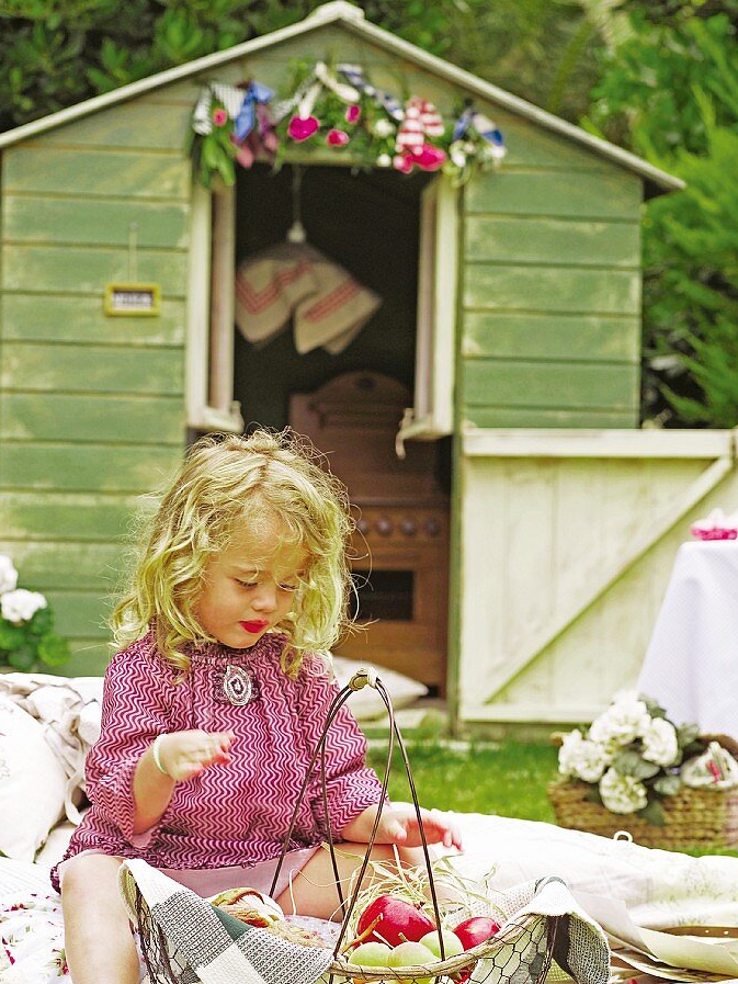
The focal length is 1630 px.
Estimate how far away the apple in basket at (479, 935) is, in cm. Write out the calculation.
Endpoints: (462, 945), (500, 924)
Actual span ≈ 6.3 cm
Span in the image = √((500 - 462)² + (945 - 924)²) = 43 px
Depth = focal length × actual span / span in the image = 1630 × 6.3 / 43 = 238.8 cm
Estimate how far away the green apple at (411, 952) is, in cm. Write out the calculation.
Endpoints: (390, 961), (440, 959)
Actual span ≈ 6.9 cm
Span in the image = √((440 - 390)² + (961 - 959)²) = 50 px
Depth = focal length × actual span / span in the image = 1630 × 6.9 / 50 = 224.9 cm
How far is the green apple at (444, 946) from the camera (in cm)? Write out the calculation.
Endpoints: (420, 944), (462, 944)
Actual span ≈ 5.9 cm
Span in the image = 462 - 420 = 42 px
Depth = focal length × actual span / span in the image = 1630 × 5.9 / 42 = 229.0 cm
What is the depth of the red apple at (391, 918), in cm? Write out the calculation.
Endpoints: (361, 914), (433, 931)
Actual span ≈ 10.6 cm
Span in the image = √((433 - 361)² + (931 - 914)²) = 74 px
Depth = focal length × actual span / span in the image = 1630 × 10.6 / 74 = 233.5 cm
